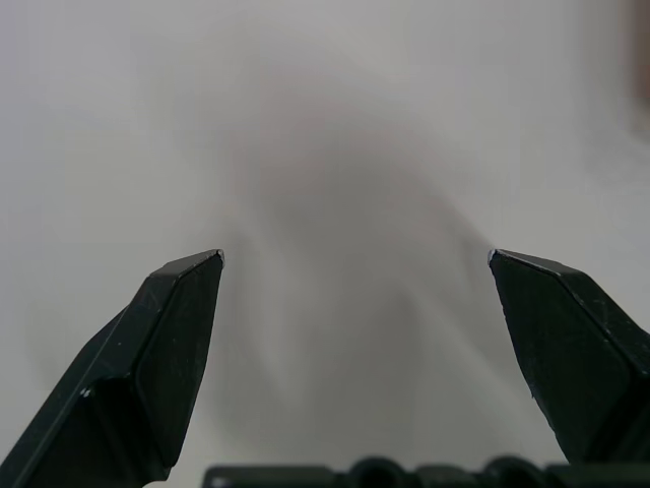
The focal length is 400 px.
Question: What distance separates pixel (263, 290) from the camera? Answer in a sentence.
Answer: Pixel (263, 290) lies at roughly 130 millimeters from the camera.

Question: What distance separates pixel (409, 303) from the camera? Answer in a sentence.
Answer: Pixel (409, 303) lies at roughly 123 millimeters from the camera.

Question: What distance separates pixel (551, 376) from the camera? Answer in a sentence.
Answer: Pixel (551, 376) lies at roughly 76 millimeters from the camera.

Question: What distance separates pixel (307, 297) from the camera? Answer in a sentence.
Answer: Pixel (307, 297) lies at roughly 128 millimeters from the camera.

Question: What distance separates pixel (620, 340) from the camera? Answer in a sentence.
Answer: Pixel (620, 340) lies at roughly 62 millimeters from the camera.

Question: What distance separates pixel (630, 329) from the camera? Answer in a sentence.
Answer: Pixel (630, 329) lies at roughly 64 millimeters from the camera.

